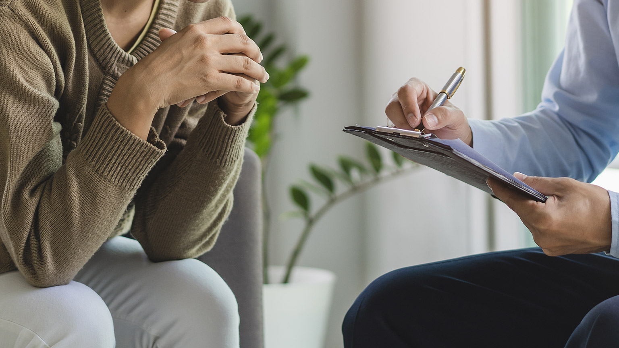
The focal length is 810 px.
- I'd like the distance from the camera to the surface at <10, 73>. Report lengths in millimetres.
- Approx. 1139 millimetres.
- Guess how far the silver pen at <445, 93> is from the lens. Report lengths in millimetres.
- Approx. 1274 millimetres.
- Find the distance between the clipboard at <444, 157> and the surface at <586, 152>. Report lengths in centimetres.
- Approx. 45.0 centimetres.
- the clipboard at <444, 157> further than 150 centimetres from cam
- Nope.
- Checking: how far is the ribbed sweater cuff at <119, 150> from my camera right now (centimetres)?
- Approx. 115.1 centimetres.
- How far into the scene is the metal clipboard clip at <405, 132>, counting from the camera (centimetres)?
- Approx. 108.3 centimetres.
